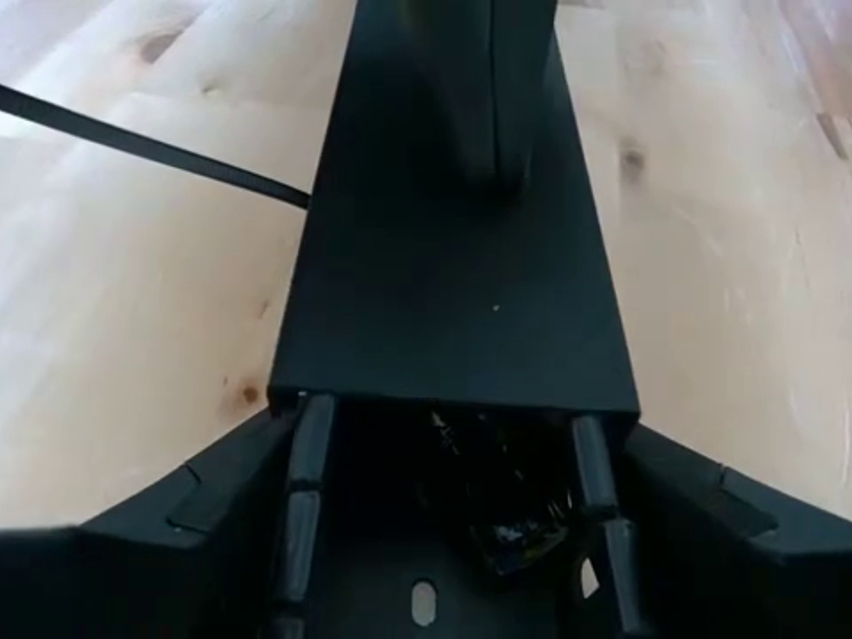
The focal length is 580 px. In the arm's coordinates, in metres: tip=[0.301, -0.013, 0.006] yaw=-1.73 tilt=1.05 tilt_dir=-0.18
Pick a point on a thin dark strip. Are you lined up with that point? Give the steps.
Thin dark strip: pixel (18, 103)
Where the gripper would land, going straight down: (441, 424)
Offset right in the image ≈ -0.140 m
Offset up in the image ≈ 0.132 m
Image right, in the arm's axes = (cos(yaw), sin(yaw)) = (cos(-1.73), sin(-1.73)) = (-0.159, -0.987)
Image up, in the arm's axes = (-sin(yaw), cos(yaw)) = (0.987, -0.159)
Move = offset right × image right + offset up × image up = -0.140 × (-0.159, -0.987) + 0.132 × (0.987, -0.159) = (0.153, 0.117) m
New position = tip + move = (0.301, -0.013) + (0.153, 0.117) = (0.454, 0.104) m
Distance to move = √(0.153² + 0.117²) = 0.193 m
Lined up (within 0.02 m)? 0.193 ≥ 0.02, so no
